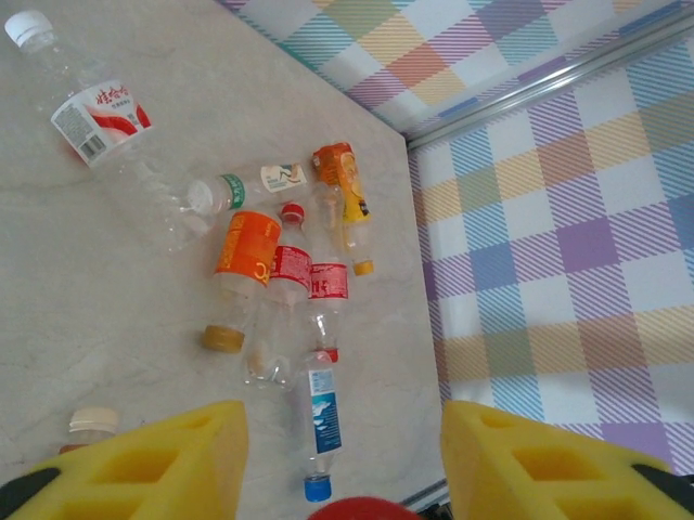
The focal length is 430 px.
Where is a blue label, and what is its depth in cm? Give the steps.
Position in the image: (326, 425)
Edge pixels: (320, 371), (329, 450)
Size in pixels = √((329 - 320)² + (450 - 371)²) = 80 px
Actual size ≈ 8.7 cm
Distance = focal length × actual size / size in pixels = 430 × 8.7 / 80 = 46.8 cm
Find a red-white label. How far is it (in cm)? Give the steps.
Position in the image: (329, 276)
Edge pixels: (329, 263), (329, 297)
Size in pixels = 297 - 263 = 34 px
Actual size ≈ 4.4 cm
Distance = focal length × actual size / size in pixels = 430 × 4.4 / 34 = 55.6 cm
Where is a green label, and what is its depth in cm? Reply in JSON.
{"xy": [234, 183], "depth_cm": 46.6}
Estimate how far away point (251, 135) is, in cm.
57.5
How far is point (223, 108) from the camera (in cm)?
54.6
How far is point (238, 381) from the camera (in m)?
0.468
